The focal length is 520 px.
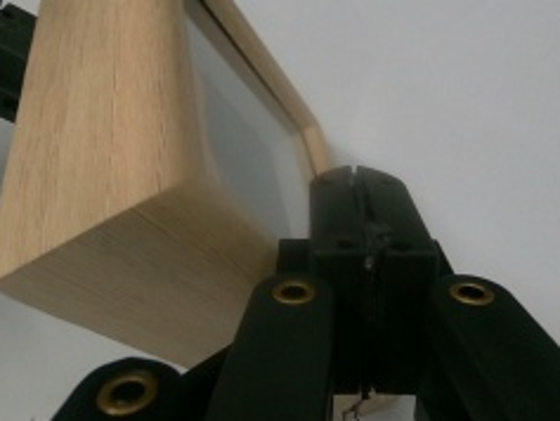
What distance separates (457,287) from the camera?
7.3 centimetres

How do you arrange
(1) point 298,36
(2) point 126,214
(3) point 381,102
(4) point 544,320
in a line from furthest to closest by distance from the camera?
(1) point 298,36 > (3) point 381,102 > (4) point 544,320 > (2) point 126,214

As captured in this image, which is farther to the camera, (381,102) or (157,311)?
(381,102)

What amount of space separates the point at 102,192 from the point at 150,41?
0.026m

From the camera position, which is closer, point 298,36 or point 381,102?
point 381,102

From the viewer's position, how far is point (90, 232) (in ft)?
0.210

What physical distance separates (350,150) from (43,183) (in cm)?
17.4

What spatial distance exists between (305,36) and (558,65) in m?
0.134

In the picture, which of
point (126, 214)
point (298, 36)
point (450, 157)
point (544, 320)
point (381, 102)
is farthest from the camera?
point (298, 36)

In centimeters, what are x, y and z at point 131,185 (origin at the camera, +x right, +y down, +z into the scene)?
(-1.8, -0.3, 6.4)

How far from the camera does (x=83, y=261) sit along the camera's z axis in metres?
0.067

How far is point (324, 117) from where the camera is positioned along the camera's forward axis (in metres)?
0.244

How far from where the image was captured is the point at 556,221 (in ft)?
0.647

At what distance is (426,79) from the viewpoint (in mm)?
254

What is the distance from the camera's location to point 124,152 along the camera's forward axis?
0.219 feet

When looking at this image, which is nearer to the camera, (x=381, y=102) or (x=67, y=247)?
(x=67, y=247)

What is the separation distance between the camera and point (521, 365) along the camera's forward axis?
57 millimetres

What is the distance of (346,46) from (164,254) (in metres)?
0.234

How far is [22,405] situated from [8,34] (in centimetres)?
11.9

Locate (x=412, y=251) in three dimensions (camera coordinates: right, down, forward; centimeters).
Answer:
(2.0, 0.6, 7.6)

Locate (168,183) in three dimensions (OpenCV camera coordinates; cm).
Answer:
(-1.3, -0.3, 6.2)

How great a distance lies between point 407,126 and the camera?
0.775ft
